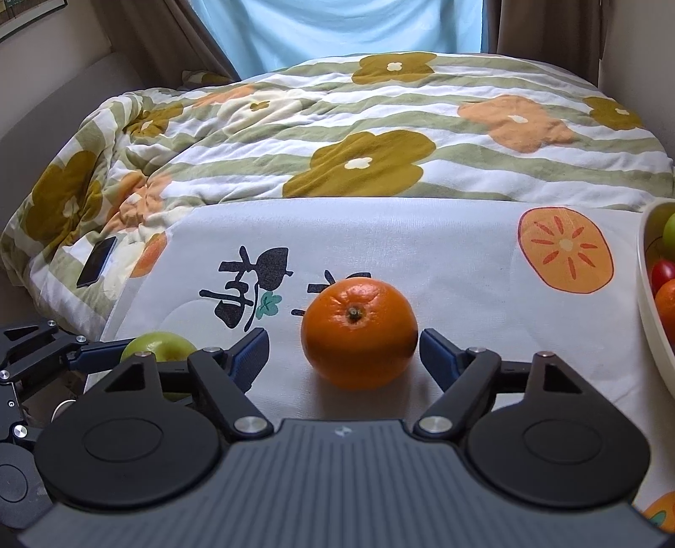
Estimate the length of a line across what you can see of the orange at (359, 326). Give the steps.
True size ≈ 5.5 cm
Edges: (359, 277), (359, 389)
Size in the image = 389 - 277 = 112 px
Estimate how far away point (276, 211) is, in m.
0.264
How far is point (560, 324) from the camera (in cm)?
15.5
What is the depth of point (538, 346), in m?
0.151
